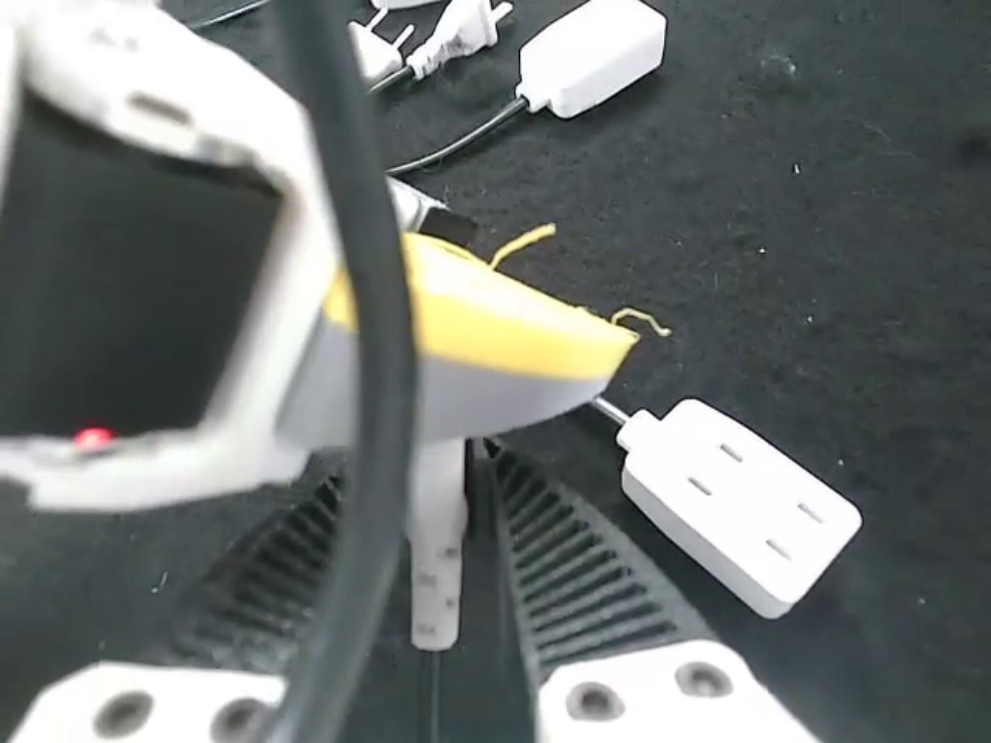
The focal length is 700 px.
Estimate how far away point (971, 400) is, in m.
0.20
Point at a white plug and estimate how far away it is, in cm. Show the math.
Position in the image: (748, 514)
Endpoints: (632, 417), (821, 572)
Size in the image = √((821 - 632)² + (572 - 417)²) = 244 px
True size ≈ 5.6 cm
Depth = focal length × true size / size in the image = 700 × 5.6 / 244 = 16.1 cm
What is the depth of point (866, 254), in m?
0.22
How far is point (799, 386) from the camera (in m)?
0.20
